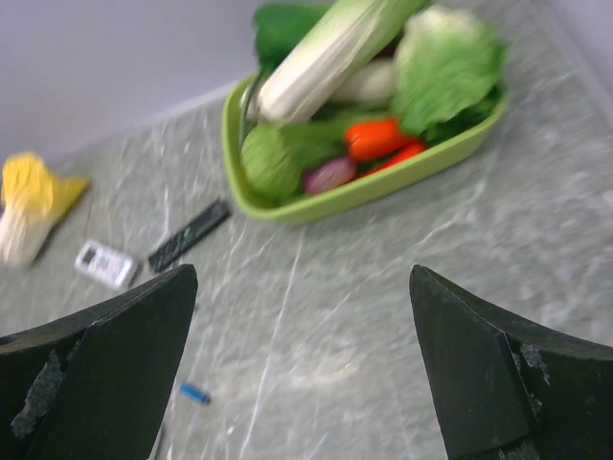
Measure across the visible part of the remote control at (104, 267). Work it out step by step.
True size ≈ 5.4 cm
Endpoints: (98, 280), (113, 249)
Size in the image = √((113 - 98)² + (280 - 249)²) = 34 px
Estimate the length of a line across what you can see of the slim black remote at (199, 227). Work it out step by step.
True size ≈ 15.2 cm
Endpoints: (151, 267), (227, 205)
Size in the image = √((227 - 151)² + (267 - 205)²) = 98 px
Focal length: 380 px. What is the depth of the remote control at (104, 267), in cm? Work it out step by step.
Distance from the camera = focal length · true size / size in the image = 380 · 5.4 / 34 = 60.4 cm
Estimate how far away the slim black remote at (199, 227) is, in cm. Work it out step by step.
Distance from the camera = focal length · true size / size in the image = 380 · 15.2 / 98 = 58.9 cm
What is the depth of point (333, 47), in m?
0.441
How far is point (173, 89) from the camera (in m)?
0.732
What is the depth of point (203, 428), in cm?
45.5
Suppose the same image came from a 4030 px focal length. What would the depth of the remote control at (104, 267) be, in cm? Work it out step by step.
Distance from the camera = focal length · true size / size in the image = 4030 · 5.4 / 34 = 640.1 cm
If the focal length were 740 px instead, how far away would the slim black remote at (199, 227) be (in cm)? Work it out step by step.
Distance from the camera = focal length · true size / size in the image = 740 · 15.2 / 98 = 114.8 cm
